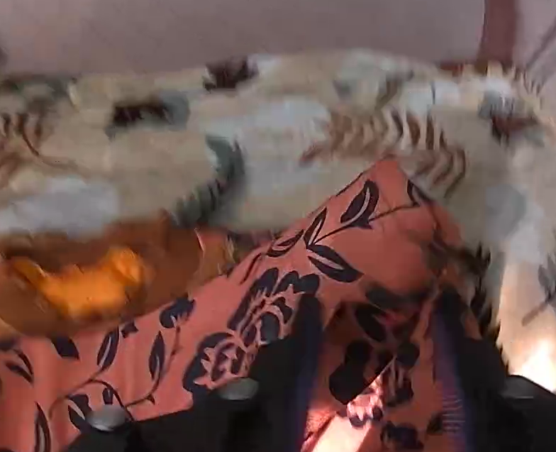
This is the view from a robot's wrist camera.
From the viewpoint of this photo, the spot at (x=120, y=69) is 402 millimeters away.
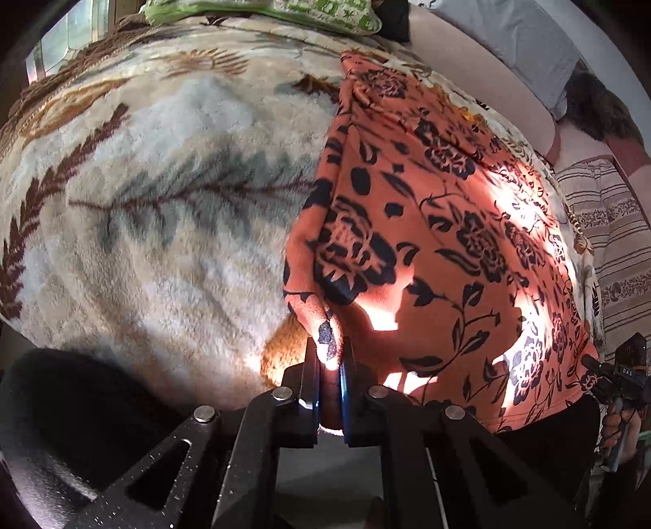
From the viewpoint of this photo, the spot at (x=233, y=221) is 124 millimeters away.
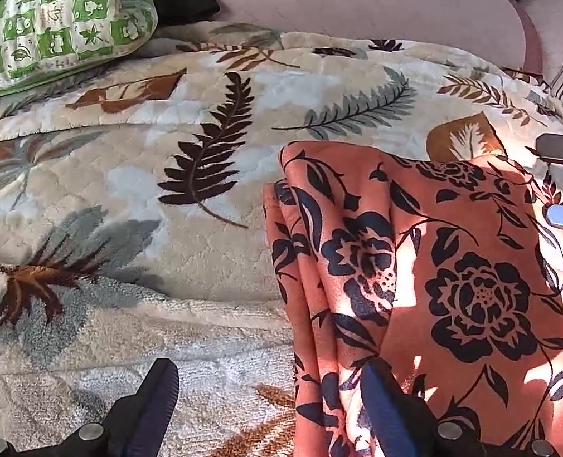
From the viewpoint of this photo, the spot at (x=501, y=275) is 172 millimeters away.
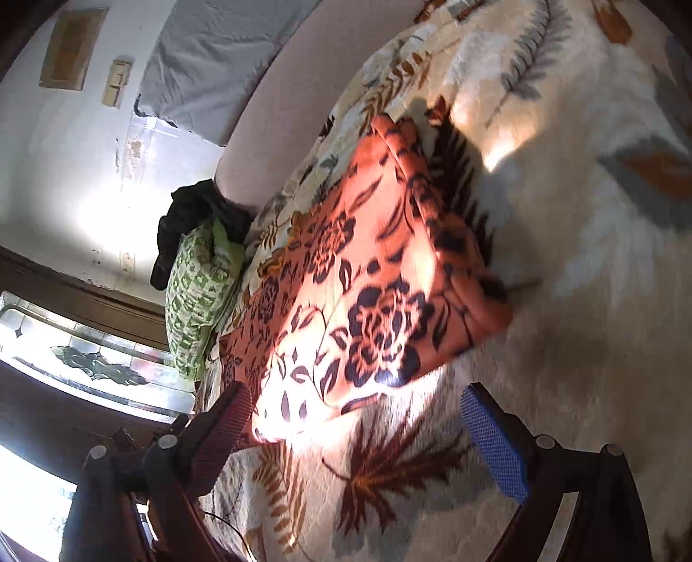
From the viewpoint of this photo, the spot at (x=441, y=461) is 119 millimeters away.
